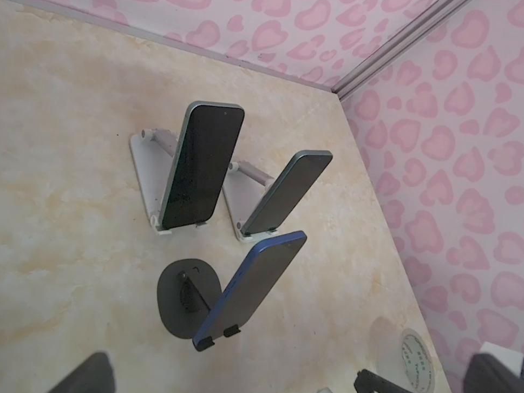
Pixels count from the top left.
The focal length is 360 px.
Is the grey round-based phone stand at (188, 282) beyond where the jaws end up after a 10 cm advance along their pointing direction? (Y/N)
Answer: Y.
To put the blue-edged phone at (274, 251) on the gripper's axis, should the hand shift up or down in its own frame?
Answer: down
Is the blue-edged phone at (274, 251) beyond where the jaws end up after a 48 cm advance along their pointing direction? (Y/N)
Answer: N.
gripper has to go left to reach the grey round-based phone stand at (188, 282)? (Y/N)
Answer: Y.
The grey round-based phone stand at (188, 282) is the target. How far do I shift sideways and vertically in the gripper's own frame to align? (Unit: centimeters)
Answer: left 11.6; down 21.1
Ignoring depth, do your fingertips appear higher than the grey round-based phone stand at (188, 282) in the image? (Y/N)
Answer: N.
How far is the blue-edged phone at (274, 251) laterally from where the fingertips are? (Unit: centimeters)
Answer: left 1.3
